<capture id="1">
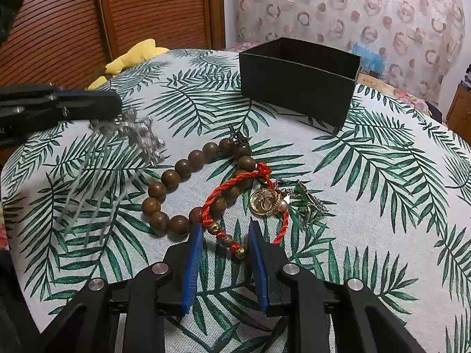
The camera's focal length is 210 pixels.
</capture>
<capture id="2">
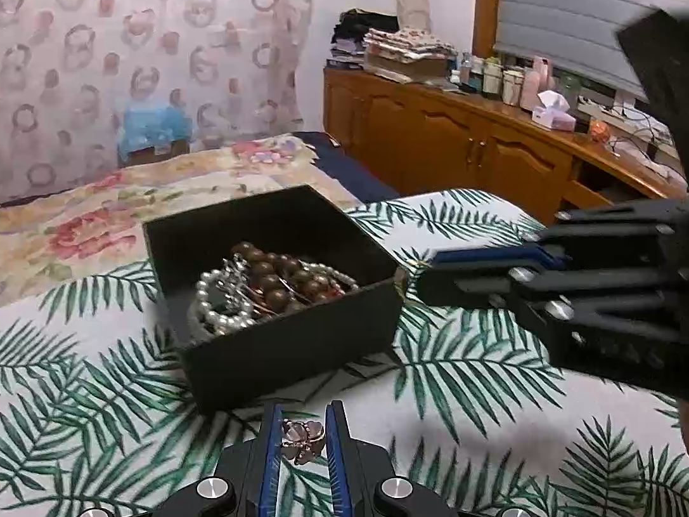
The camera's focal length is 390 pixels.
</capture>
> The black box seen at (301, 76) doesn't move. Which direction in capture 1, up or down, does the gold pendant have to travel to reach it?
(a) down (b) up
(b)
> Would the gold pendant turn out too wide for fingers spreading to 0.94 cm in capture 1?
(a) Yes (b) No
(a)
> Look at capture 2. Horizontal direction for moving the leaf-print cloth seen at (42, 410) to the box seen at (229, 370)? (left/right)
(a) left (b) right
(b)
